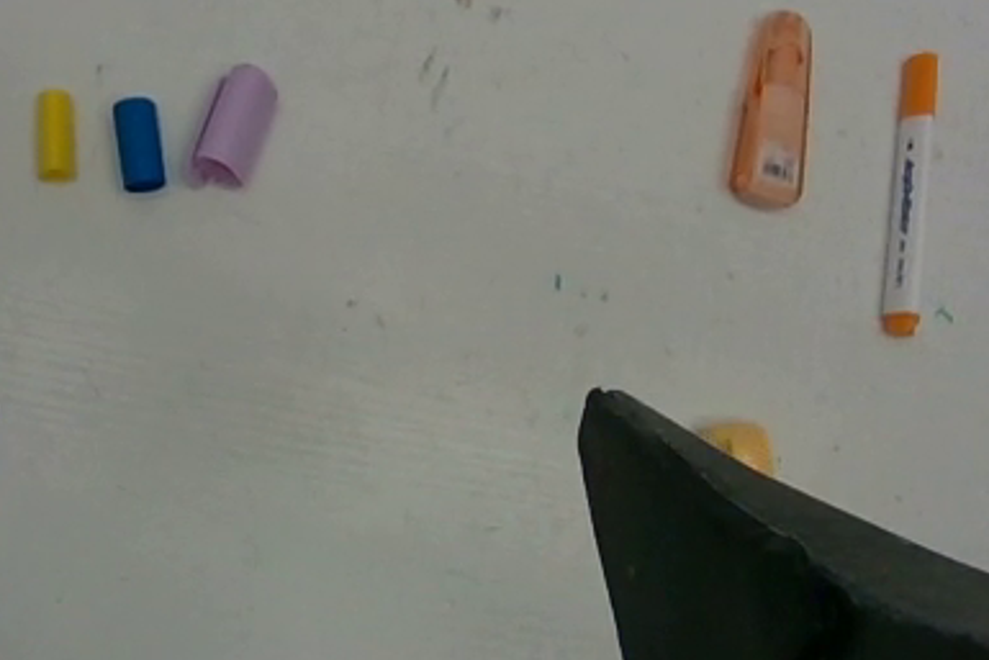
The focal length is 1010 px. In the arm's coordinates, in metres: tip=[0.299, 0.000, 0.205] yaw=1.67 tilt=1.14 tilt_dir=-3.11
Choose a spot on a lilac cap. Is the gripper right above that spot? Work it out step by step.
Lilac cap: pixel (247, 98)
Spot straight below the gripper: (239, 483)
Error right in the image: about -0.001 m
Error up in the image: about 0.129 m
Image right, in the arm's axes = (cos(yaw), sin(yaw)) = (cos(1.67), sin(1.67)) = (-0.099, 0.995)
Image up, in the arm's axes = (-sin(yaw), cos(yaw)) = (-0.995, -0.099)
Move = error right * image right + error up * image up = -0.001 * (-0.099, 0.995) + 0.129 * (-0.995, -0.099) = (-0.128, -0.014) m
Target = tip + move = (0.299, 0.000) + (-0.128, -0.014) = (0.171, -0.014) m
Distance to move = sqrt((-0.128)^2 + (-0.014)^2) = 0.129 m
Lined up (within 0.02 m)? 0.129 >= 0.02, so no
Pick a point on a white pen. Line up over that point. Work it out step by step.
White pen: pixel (915, 116)
Spot straight below the gripper: (239, 483)
Error right in the image: about 0.271 m
Error up in the image: about 0.146 m
Image right, in the arm's axes = (cos(yaw), sin(yaw)) = (cos(1.67), sin(1.67)) = (-0.099, 0.995)
Image up, in the arm's axes = (-sin(yaw), cos(yaw)) = (-0.995, -0.099)
Move = error right * image right + error up * image up = 0.271 * (-0.099, 0.995) + 0.146 * (-0.995, -0.099) = (-0.172, 0.255) m
Target = tip + move = (0.299, 0.000) + (-0.172, 0.255) = (0.127, 0.255) m
Distance to move = sqrt((-0.172)^2 + 0.255^2) = 0.308 m
Lined up before moving (within 0.02 m)? 0.308 >= 0.02, so no
